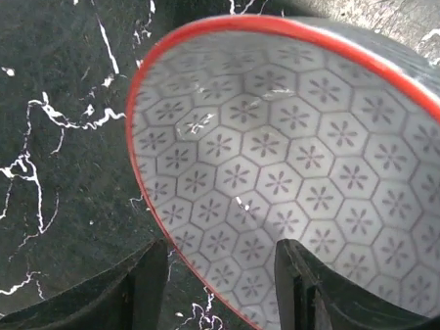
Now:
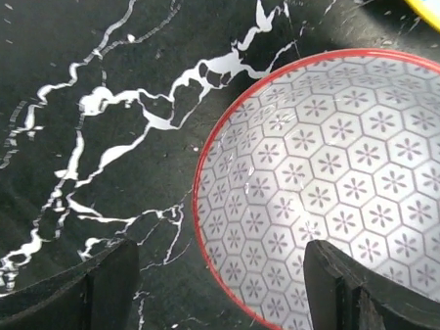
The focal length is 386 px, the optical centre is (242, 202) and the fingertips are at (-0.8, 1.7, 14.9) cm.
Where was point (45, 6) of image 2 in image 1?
out of view
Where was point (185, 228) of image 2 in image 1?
[44, 182]
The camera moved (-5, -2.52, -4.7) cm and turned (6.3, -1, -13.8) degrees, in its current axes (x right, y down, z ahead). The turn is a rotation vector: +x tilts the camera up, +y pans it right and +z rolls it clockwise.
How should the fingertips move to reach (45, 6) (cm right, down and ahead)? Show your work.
In image 1: out of view, so can't triangulate
Estimated depth: about 18.6 cm
Right of the camera: about -9.6 cm
Down from the camera: about -9.6 cm
Offset = (right, down, depth) - fingertips = (-9.6, -9.6, 18.6) - (-0.8, 1.7, 14.9) = (-8.8, -11.3, 3.7) cm
Between the fingers? no
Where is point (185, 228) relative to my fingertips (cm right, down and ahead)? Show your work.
In image 1: (44, 182)
Lens distortion: small
Corrected for the turn = (44, 182) rotated by (-6.3, 1, 13.8) degrees = (59, 179)
Disparity in x = 59 - 185 = -126 px
Pixels from centre = 59 - 242 = -183 px
Depth = (focal length * move right - pixels from centre * move ahead) / disparity = (386 * (-5) - (-183) * (-4.7)) / (-126) = (-1930 - 860.1) / (-126) = -2790.1 / (-126) = 22.1 cm
Right of the camera = (x - centre x) * depth / focal length = (185 - 242) * 22.1 / 386 = -3.3 cm
Down from the camera = (y - centre y) * depth / focal length = (228 - 202) * 22.1 / 386 = 1.5 cm
Offset = (right, down, depth) - fingertips = (-3.3, 1.5, 22.1) - (-0.8, 1.7, 14.9) = (-2.5, -0.2, 7.2) cm
Between the fingers? no
